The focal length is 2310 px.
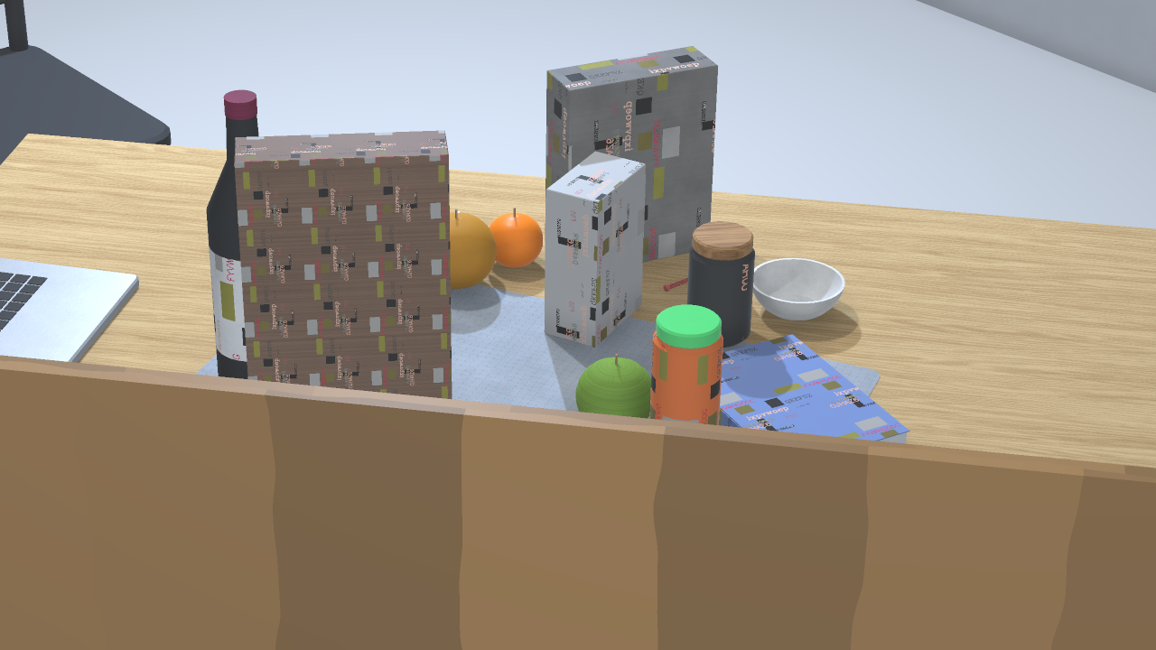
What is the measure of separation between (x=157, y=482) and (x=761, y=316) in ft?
2.617

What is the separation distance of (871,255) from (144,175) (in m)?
0.839

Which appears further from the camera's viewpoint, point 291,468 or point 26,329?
point 26,329

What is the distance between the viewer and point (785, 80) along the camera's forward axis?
4533mm

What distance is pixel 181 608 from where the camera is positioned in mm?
1864

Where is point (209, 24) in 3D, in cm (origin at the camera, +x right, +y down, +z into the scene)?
(-75.7, -61.6, 473.5)

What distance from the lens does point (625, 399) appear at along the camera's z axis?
7.055ft

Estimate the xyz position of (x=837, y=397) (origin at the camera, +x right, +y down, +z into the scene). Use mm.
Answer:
(250, 70, 2221)

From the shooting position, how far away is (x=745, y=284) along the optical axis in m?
2.306

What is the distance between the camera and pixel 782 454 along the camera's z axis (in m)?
1.702

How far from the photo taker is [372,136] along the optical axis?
2055mm

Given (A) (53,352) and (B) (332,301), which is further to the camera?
(A) (53,352)

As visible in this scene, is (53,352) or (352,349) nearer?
(352,349)

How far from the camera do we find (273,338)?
209.6cm

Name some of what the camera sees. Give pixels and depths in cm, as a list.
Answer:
- jar (723,276): 229.0 cm

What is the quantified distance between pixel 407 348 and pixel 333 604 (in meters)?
0.346

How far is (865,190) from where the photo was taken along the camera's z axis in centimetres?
411.6

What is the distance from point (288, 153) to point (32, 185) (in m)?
0.715
